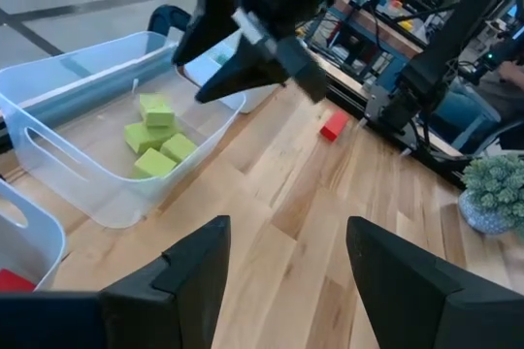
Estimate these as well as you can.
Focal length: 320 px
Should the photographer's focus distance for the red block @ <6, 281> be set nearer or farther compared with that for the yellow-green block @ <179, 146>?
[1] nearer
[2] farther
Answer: 1
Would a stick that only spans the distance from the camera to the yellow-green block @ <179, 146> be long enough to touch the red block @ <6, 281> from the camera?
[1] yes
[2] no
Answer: 1
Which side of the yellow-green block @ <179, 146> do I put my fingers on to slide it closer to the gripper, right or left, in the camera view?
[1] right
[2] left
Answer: 2
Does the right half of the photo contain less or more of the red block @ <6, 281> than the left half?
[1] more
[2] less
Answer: 2
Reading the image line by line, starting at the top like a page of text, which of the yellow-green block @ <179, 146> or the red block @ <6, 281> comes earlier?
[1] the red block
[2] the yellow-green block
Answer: 2
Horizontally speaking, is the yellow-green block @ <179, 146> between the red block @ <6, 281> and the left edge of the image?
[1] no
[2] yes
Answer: 1
